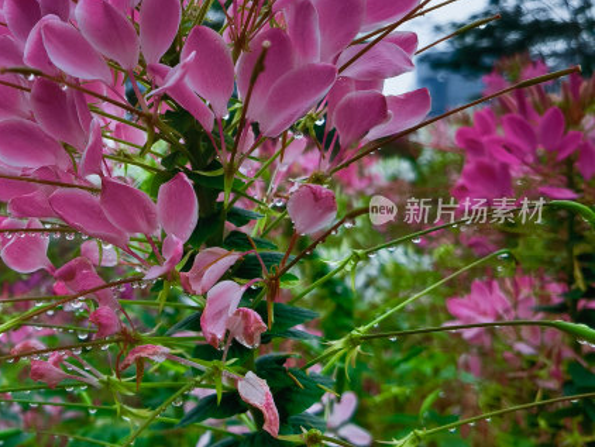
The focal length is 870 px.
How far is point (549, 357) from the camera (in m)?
0.589
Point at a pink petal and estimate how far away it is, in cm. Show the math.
Pixel: (210, 66)
Edges: (199, 26), (222, 114)
Apparent size = √((222 − 199)² + (114 − 26)²) = 91 px
Actual size ≈ 3.0 cm
Depth = focal length × actual size ÷ apparent size = 870 × 3.0 ÷ 91 = 28.7 cm
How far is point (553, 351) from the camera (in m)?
0.587
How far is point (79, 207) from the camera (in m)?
0.293
